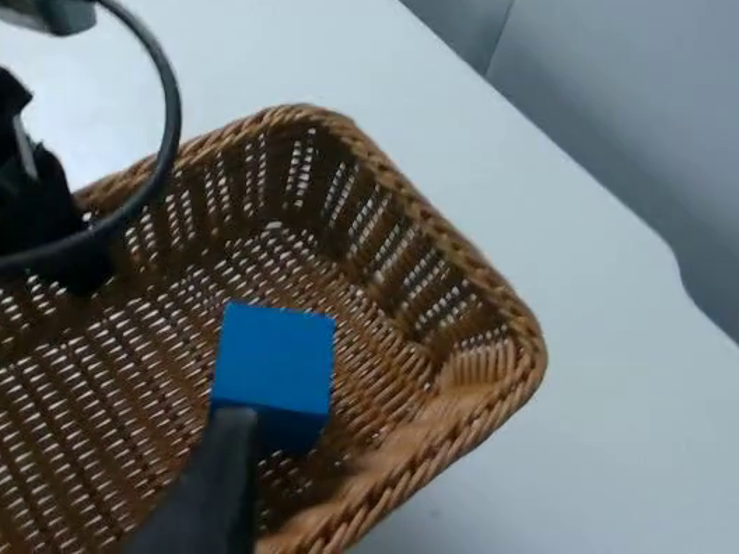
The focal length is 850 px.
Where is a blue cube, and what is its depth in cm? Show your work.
Pixel: (277, 351)
Endpoints: (216, 372), (331, 387)
Size in pixels = sqrt((331 - 216)^2 + (387 - 372)^2) = 116 px
Actual size ≈ 5.1 cm
Distance from the camera = focal length * actual size / size in pixels = 850 * 5.1 / 116 = 37.4 cm
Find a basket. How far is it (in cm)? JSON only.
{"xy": [21, 417], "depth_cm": 45.9}
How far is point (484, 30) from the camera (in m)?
0.83
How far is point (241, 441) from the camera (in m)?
0.10
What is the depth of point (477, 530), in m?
0.51
